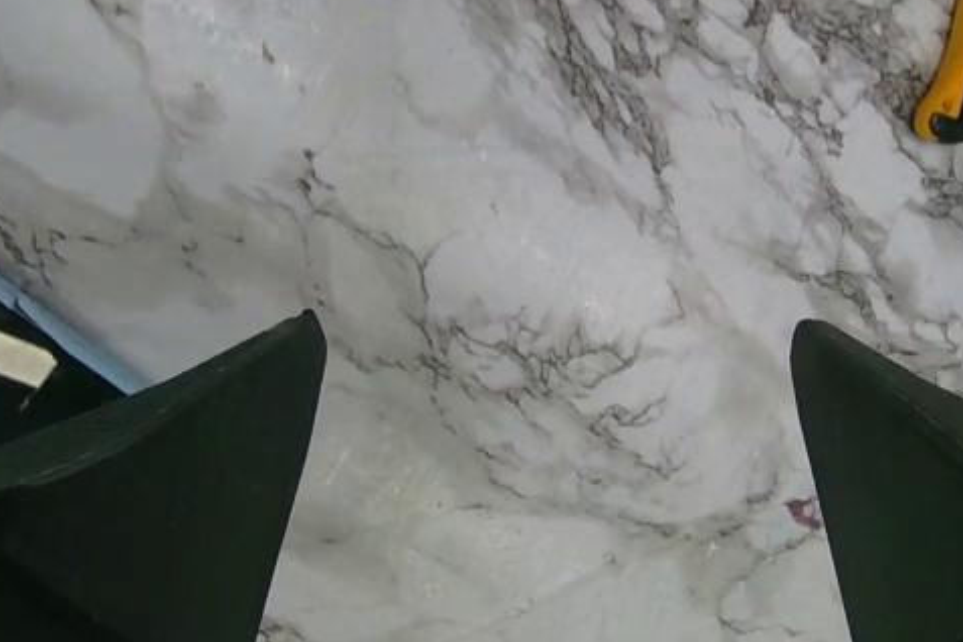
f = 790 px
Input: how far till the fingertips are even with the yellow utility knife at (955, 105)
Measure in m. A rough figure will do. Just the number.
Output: 0.19
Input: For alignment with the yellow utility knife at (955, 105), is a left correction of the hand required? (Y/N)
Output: N.
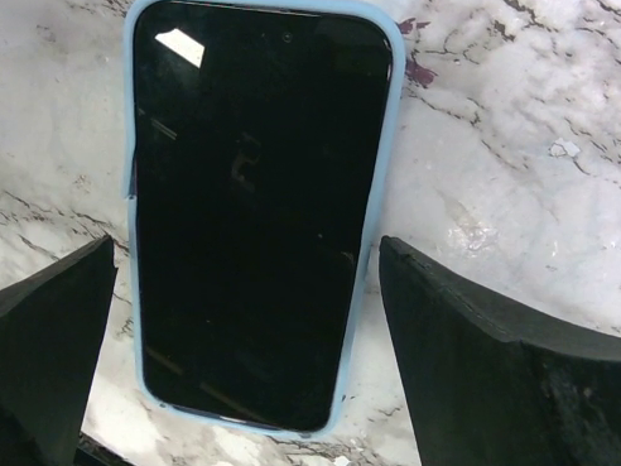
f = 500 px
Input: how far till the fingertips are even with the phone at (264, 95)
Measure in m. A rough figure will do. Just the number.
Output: 0.02
